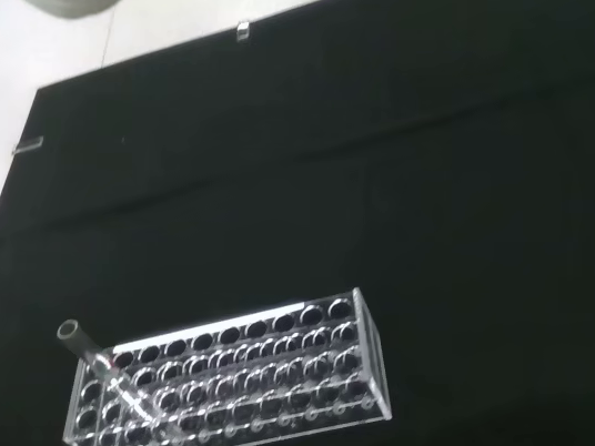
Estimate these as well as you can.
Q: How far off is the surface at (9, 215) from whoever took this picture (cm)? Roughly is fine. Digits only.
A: 88
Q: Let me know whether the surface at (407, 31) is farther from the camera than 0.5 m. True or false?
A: true
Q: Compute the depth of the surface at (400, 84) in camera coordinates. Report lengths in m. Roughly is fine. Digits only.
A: 0.82
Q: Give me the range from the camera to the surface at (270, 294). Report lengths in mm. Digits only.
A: 663
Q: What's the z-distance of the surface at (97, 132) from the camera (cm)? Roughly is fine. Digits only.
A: 94
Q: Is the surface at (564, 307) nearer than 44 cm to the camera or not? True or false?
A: false
